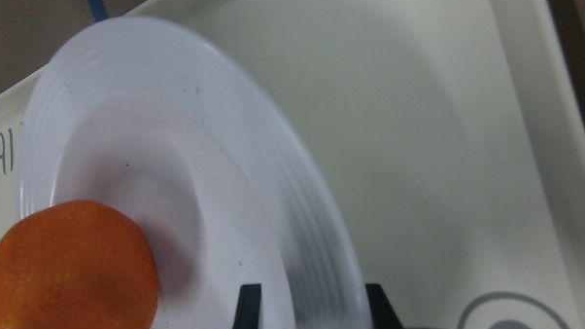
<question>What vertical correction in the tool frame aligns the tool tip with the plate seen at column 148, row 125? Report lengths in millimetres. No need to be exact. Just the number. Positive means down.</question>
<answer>-63</answer>
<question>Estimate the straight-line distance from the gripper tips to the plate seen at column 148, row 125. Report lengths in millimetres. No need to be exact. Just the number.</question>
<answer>106</answer>
